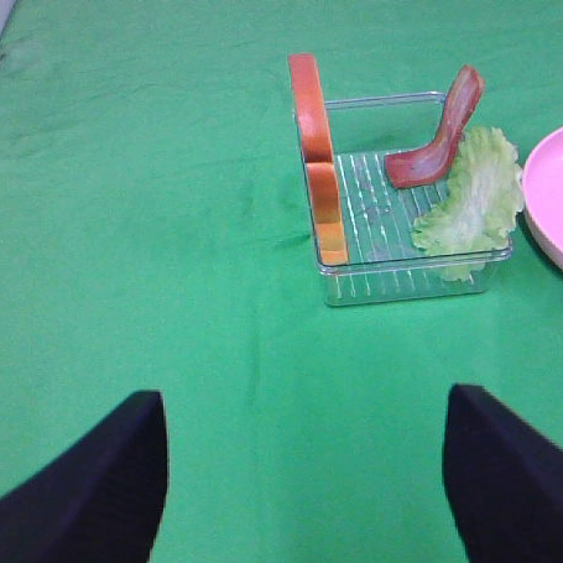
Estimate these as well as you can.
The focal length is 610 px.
Looking at the gripper, is the bacon strip at [421, 166] off to its left or its right? Format: JSON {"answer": "right"}
How far left/right must the TCP travel to sit in line with the lettuce (mm)? Roughly is fine. Format: JSON Count right as positive. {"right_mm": 133}
Still short of the lettuce after the jaws advance 800 mm straight ahead? Format: JSON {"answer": false}
How far past the fingertips, in the pointing direction, is the bacon strip at [421, 166] (mm)? Roughly is fine. Format: JSON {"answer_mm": 429}
